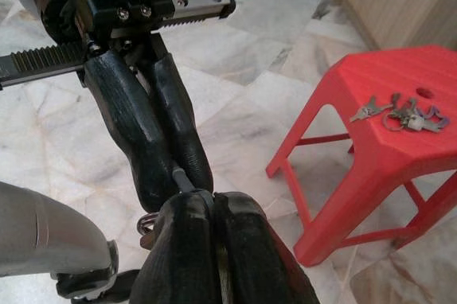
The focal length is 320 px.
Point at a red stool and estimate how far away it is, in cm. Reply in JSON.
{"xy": [390, 158], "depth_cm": 53.9}
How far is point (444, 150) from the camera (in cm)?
53.3
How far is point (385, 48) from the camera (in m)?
1.145
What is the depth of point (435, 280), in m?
0.424
